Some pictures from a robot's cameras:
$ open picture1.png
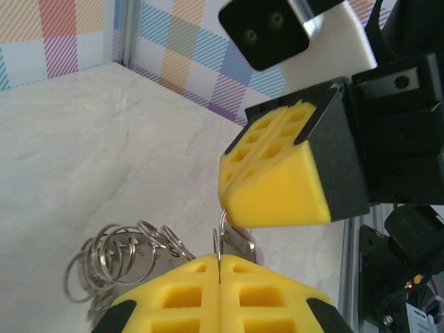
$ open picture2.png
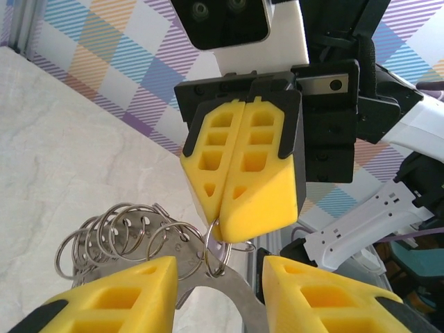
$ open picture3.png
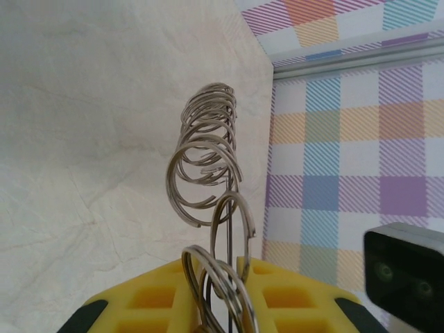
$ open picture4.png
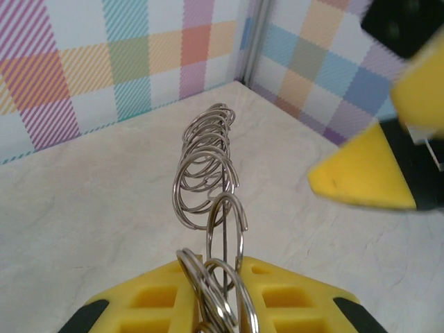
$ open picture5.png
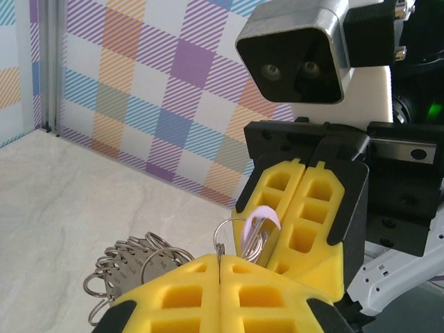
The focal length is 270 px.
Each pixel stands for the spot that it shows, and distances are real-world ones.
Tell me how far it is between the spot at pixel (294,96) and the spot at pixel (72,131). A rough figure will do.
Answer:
They're about 0.81 m apart.
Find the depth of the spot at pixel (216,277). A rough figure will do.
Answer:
The spot at pixel (216,277) sits about 0.07 m away.
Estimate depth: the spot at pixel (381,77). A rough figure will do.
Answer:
0.12 m from the camera.
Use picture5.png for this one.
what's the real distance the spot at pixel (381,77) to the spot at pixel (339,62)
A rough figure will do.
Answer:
About 0.03 m apart.
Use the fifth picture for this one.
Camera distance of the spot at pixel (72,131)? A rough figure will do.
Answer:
It's roughly 0.79 m from the lens.
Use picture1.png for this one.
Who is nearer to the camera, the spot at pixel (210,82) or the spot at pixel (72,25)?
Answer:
The spot at pixel (72,25), I think.
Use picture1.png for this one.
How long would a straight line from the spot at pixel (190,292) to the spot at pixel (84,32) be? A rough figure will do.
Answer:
My estimate is 0.76 m.
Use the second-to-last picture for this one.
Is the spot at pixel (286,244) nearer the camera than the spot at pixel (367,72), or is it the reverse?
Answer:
Pretty sure it's the spot at pixel (286,244).
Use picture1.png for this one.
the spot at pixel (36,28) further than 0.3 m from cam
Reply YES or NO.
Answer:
YES
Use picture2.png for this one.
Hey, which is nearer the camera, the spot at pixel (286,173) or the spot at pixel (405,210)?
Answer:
The spot at pixel (286,173) is nearer the lens.
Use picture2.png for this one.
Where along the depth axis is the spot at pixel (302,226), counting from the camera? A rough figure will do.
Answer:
It's about 0.85 m away.
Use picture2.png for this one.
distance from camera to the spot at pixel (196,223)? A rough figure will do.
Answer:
It's about 0.59 m away.
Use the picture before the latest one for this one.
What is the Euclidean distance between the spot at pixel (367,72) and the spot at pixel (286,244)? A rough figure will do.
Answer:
About 0.45 m, straight-line.
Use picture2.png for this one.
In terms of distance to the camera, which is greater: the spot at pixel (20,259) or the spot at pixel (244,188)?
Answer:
The spot at pixel (20,259) is farther.
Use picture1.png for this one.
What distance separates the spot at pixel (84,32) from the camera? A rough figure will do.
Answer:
That's 0.66 m.
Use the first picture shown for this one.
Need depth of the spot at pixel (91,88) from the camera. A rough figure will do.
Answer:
Around 0.63 m.
